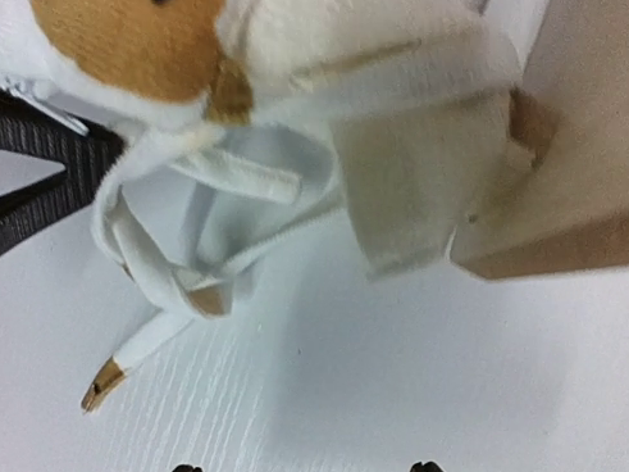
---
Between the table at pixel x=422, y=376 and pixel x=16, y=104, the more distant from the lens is the table at pixel x=422, y=376.
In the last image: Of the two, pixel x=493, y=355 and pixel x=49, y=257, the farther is pixel x=49, y=257.
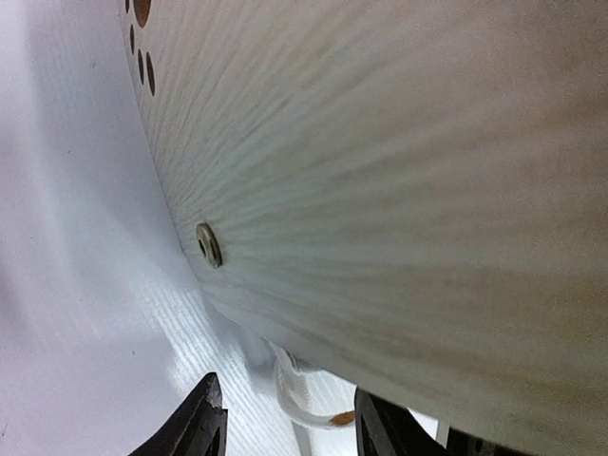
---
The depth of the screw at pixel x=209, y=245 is 0.08 m.
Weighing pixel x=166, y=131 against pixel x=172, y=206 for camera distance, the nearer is pixel x=166, y=131.
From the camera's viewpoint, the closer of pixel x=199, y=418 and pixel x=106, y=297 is pixel x=199, y=418.
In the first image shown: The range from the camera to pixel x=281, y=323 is 0.16 m.
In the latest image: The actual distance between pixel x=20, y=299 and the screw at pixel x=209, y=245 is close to 0.08 m.
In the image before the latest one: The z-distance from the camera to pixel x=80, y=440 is 0.17 m.
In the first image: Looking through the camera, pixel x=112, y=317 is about 0.17 m away.
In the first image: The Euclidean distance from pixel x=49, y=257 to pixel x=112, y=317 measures 0.05 m.
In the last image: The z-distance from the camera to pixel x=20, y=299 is 0.09 m.
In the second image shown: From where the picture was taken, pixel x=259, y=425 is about 0.13 m away.
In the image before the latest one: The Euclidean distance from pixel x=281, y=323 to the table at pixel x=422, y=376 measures 0.06 m.
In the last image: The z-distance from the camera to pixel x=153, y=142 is 0.11 m.
